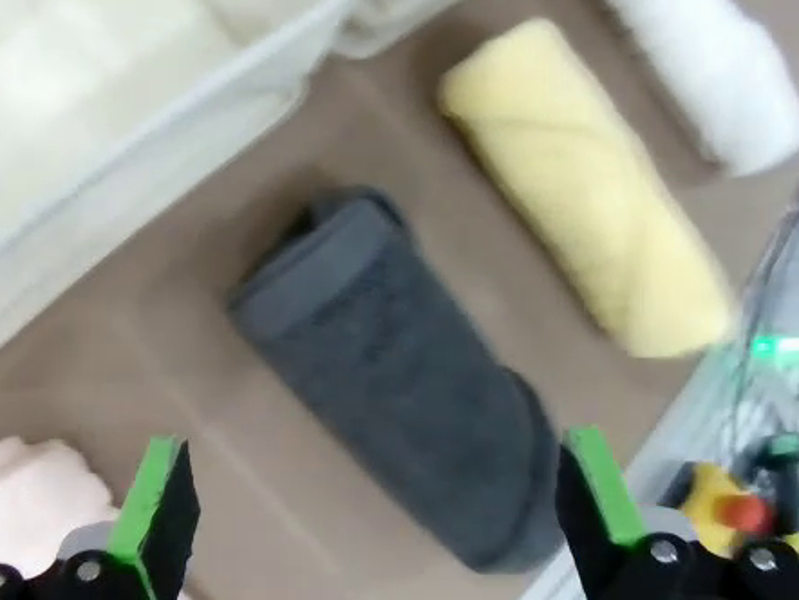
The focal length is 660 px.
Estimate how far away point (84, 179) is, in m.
0.190
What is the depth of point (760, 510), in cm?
52.0
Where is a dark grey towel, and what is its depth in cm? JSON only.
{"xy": [344, 309], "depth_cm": 28.2}
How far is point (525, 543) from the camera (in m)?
0.297
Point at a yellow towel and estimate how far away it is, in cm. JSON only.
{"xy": [537, 116], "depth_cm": 33.9}
